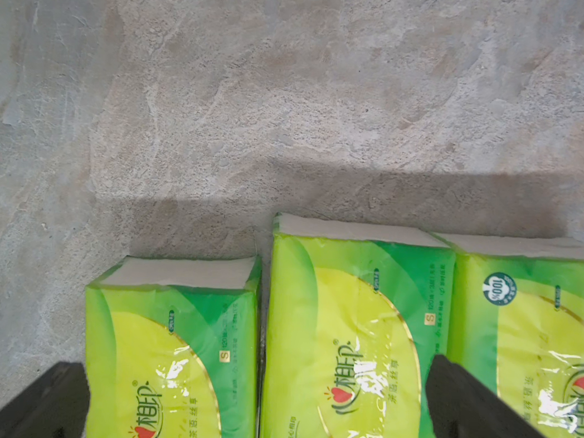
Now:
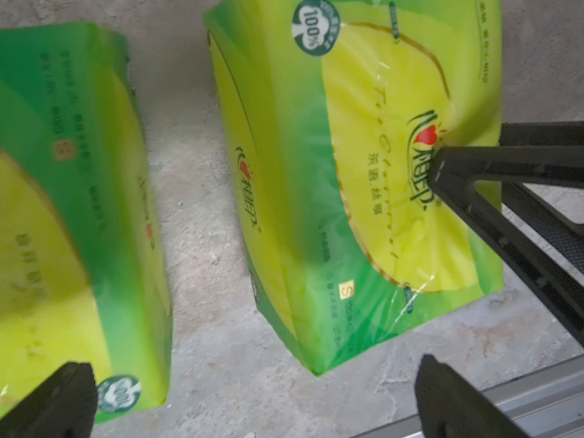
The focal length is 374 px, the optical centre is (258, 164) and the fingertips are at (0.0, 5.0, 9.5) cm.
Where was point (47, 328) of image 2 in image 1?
[388, 420]
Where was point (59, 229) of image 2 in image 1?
[417, 364]
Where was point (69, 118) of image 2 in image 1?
[437, 302]
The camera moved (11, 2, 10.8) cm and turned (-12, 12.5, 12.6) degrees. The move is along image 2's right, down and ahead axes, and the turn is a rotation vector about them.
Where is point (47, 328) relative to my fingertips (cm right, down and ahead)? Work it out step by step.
In image 1: (388, 420)
Lens distortion: small
Corrected for the turn = (388, 420) rotated by (12, -12.5, -12.6) degrees = (330, 288)
Parallax in x = 330 - 47 = 283 px
Pixels from centre = 330 - 258 = 72 px
Depth = (focal length * move right - pixels from centre * move ahead) / parallax = (374 * 11 - 72 * 10.8) / 283 = (4114 - 777.6) / 283 = 3336.4 / 283 = 11.8 cm
Right of the camera: about -6.6 cm
Down from the camera: about 4.8 cm
From the fingertips = (right, down, depth) - fingertips = (-6.6, 4.8, 11.8) - (0.0, 5.0, 9.5) = (-6.6, -0.2, 2.3) cm
If I closed now, would that point be between the fingertips? no
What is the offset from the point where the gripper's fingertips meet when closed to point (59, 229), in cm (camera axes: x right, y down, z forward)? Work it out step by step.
In image 1: (417, 364)
Lens distortion: small
Corrected for the turn = (417, 364) rotated by (12, -12.5, -12.6) degrees = (346, 238)
Parallax in x = 346 - 59 = 287 px
Pixels from centre = 346 - 258 = 88 px
Depth = (focal length * move right - pixels from centre * move ahead) / parallax = (374 * 11 - 88 * 10.8) / 287 = (4114 - 950.4) / 287 = 3163.6 / 287 = 11.0 cm
Right of the camera = (x - centre x) * depth / focal length = (59 - 258) * 11.0 / 374 = -5.9 cm
Down from the camera = (y - centre y) * depth / focal length = (229 - 164) * 11.0 / 374 = 1.9 cm
From the fingertips = (right, down, depth) - fingertips = (-5.9, 1.9, 11.0) - (0.0, 5.0, 9.5) = (-5.9, -3.1, 1.5) cm
If I closed now, would that point be between the fingertips? no
